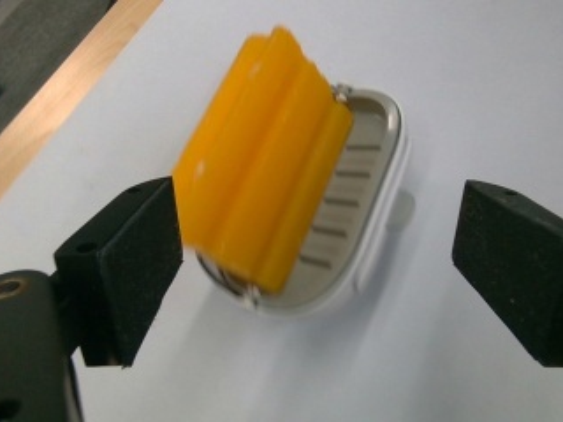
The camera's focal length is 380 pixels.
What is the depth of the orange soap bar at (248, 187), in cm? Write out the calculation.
Physical span ~ 11.2 cm
Edges: (212, 260), (311, 64)
Span in pixels = sqrt((311 - 212)**2 + (260 - 64)**2) = 220 px
Distance from the camera = focal length * physical span / span in pixels = 380 * 11.2 / 220 = 19.3 cm
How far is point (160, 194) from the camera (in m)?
0.093
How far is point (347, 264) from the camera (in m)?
0.183
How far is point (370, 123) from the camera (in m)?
0.214
